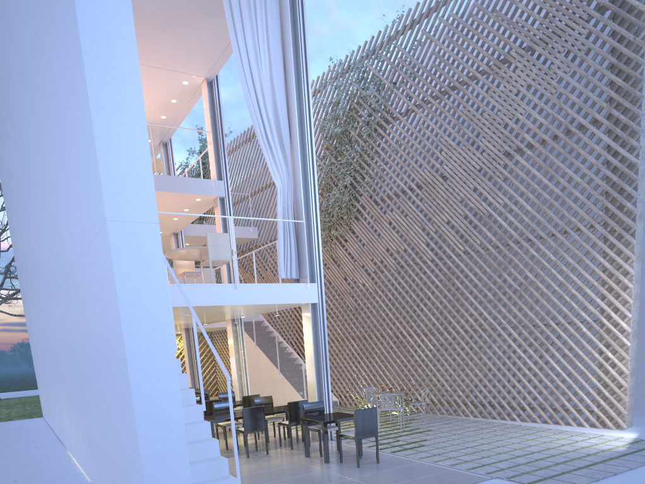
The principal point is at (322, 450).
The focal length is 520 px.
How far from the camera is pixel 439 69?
16.7 feet

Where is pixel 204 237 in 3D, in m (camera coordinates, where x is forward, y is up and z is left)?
(7.86, 3.22, 1.79)

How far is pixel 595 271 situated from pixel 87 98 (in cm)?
395

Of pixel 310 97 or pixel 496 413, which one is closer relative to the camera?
pixel 310 97

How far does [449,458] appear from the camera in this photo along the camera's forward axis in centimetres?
379

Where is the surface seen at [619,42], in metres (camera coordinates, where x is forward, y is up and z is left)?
(3.94, 3.10, -2.26)

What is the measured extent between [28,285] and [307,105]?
13.7 feet

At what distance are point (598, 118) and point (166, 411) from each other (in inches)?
165

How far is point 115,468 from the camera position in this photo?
2.70 meters

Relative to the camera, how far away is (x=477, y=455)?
12.5ft

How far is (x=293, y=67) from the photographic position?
4182mm

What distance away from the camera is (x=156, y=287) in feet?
6.62

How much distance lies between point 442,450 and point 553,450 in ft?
2.60

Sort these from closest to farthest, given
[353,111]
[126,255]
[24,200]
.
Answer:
[126,255]
[24,200]
[353,111]

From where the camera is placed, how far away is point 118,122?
1.87 meters

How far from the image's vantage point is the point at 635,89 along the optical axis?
3.88 m

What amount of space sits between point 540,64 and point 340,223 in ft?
9.23

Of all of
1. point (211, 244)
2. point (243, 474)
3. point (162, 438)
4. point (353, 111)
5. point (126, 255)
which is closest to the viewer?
point (126, 255)

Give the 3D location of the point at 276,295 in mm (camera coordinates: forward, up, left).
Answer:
(4303, 1288, 384)

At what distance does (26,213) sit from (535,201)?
15.1 feet

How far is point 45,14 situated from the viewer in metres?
2.27

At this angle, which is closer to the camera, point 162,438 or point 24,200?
point 162,438

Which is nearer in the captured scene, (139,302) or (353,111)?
(139,302)
